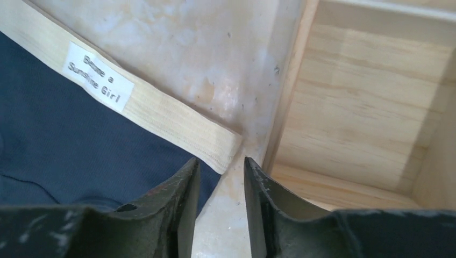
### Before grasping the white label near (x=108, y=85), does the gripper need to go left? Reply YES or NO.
YES

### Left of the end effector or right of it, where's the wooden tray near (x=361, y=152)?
Right

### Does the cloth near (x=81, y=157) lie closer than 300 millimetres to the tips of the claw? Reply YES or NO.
YES

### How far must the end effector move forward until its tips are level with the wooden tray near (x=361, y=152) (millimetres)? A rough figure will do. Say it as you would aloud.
Eighteen millimetres

